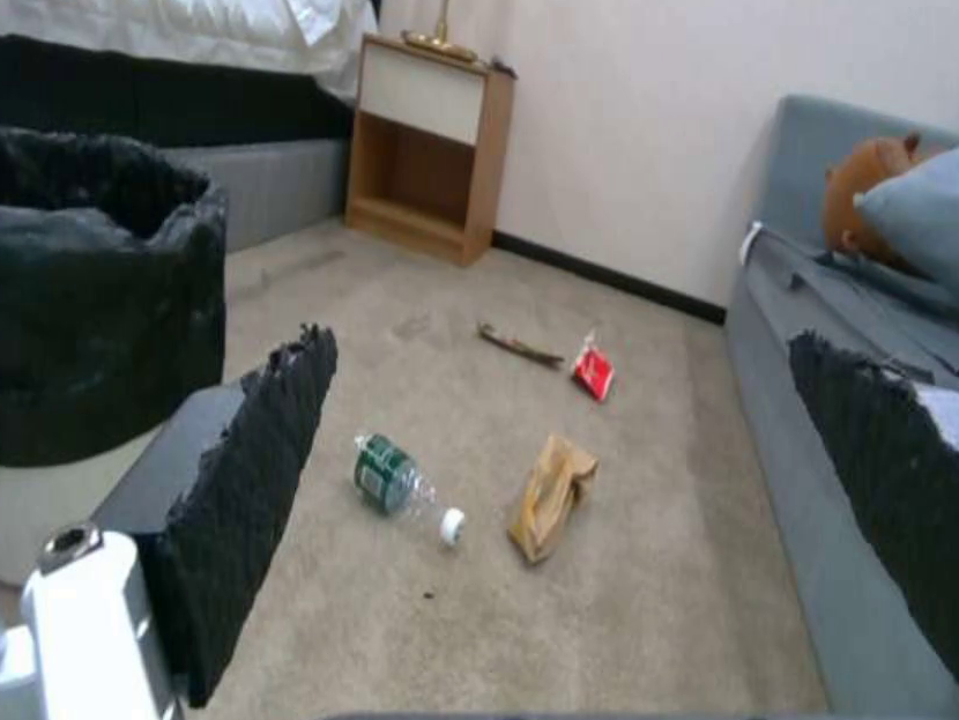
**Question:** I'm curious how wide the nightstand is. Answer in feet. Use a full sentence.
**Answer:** The width across the nightstand works out to 1.5 ft.

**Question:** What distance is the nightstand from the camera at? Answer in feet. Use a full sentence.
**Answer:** The camera depth at the nightstand is 5.3 ft.

